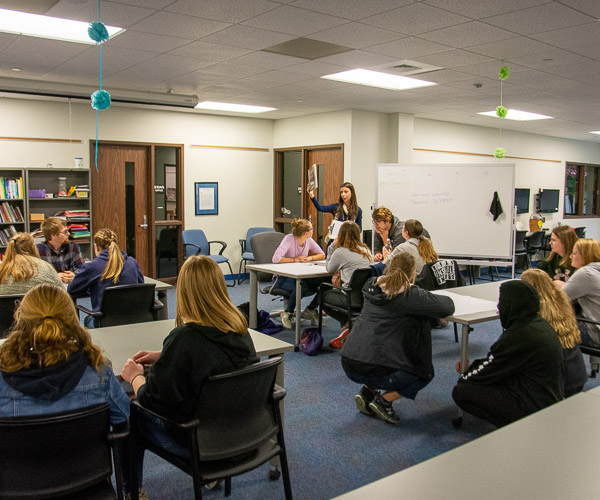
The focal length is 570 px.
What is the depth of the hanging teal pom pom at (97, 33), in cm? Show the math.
Edge pixels: (87, 32), (108, 32)
Physical span ≈ 12.7 cm
Apparent span = 108 − 87 = 21 px
Depth = focal length × physical span ÷ apparent span = 570 × 12.7 ÷ 21 = 344.7 cm
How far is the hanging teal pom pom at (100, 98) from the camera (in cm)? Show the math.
Edge pixels: (100, 89), (100, 110)
Physical span ≈ 16.1 cm
Apparent span = 110 − 89 = 21 px
Depth = focal length × physical span ÷ apparent span = 570 × 16.1 ÷ 21 = 437.0 cm
